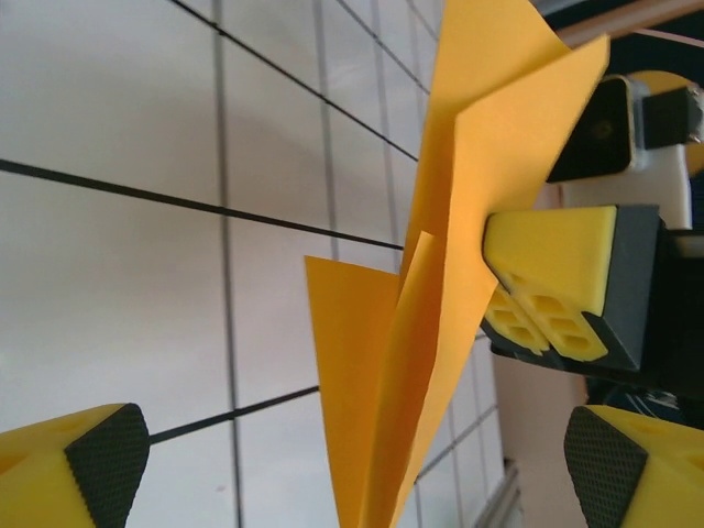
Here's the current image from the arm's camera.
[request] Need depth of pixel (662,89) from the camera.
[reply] Approx. 180 mm
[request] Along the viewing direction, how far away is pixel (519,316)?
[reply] Approx. 156 mm
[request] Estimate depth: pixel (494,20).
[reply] Approx. 139 mm
